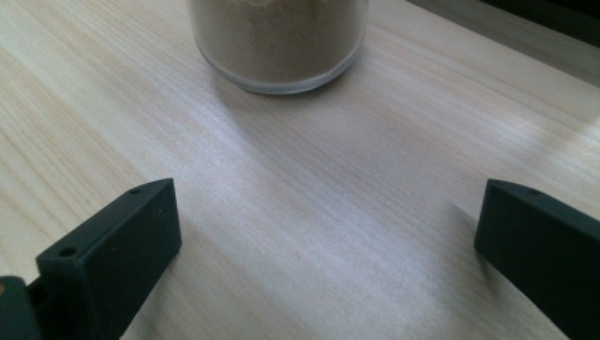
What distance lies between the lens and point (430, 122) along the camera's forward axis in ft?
0.441

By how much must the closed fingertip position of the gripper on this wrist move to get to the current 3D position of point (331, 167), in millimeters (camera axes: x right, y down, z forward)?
(4, -7, 10)

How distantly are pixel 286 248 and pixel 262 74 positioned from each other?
70mm

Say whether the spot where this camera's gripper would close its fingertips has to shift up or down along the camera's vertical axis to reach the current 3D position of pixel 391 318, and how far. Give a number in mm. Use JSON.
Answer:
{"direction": "down", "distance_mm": 41}

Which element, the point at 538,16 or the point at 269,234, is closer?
the point at 269,234

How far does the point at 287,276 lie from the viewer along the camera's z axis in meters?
0.103

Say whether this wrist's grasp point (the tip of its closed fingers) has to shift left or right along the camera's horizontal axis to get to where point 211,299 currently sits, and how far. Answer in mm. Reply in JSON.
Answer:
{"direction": "left", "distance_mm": 37}

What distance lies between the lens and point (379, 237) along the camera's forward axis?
0.362 feet

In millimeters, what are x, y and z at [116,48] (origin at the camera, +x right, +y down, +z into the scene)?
(-89, -59, 149)

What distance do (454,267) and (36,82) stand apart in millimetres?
190

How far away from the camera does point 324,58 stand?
0.410ft

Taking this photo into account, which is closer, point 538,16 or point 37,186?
point 37,186

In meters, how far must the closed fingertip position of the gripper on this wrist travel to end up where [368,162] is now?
0.024

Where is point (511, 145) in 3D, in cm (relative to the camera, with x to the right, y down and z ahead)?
(9.0, -1.0, 12.9)

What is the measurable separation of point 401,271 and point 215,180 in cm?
7.5

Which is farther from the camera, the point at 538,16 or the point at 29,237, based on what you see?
the point at 538,16

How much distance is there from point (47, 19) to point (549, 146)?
9.67 inches

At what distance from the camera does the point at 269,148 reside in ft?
0.416

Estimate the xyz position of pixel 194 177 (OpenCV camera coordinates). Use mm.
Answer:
(-41, 3, 119)

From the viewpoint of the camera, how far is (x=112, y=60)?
0.146 metres

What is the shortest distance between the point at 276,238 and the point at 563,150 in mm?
125

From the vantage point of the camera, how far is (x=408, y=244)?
0.109 meters

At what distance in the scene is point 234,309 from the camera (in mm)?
98

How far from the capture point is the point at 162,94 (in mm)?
138

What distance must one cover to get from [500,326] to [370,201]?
0.186 feet
